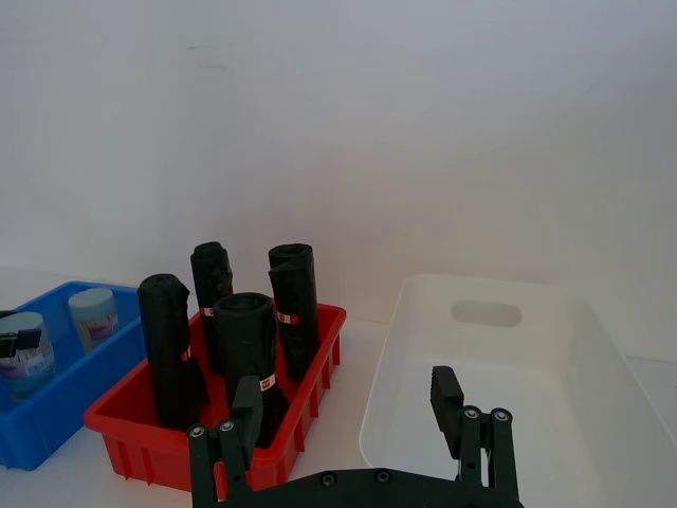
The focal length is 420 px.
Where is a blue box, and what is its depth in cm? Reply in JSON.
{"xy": [38, 423], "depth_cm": 37.2}
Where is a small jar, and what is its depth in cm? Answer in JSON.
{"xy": [92, 306], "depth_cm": 49.9}
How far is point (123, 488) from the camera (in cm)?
36.1
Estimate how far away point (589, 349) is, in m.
0.398
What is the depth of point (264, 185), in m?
0.588
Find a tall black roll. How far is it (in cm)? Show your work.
Pixel: (245, 314)
Edges: (224, 374), (274, 366)
Span in pixels = sqrt((274 - 224)**2 + (374 - 366)**2) = 51 px
True span ~ 4.2 cm
Depth = focal length * true span / span in pixels = 420 * 4.2 / 51 = 34.6 cm
